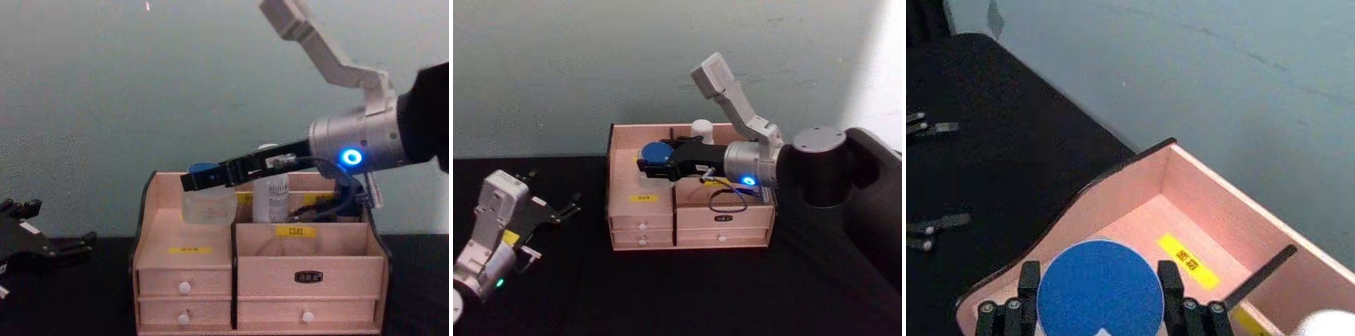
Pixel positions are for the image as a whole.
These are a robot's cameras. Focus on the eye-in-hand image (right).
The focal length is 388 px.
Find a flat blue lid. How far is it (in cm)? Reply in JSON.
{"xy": [1101, 296], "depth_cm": 14.3}
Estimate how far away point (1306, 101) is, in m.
0.287
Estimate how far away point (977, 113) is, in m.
0.554
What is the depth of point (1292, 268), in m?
0.235
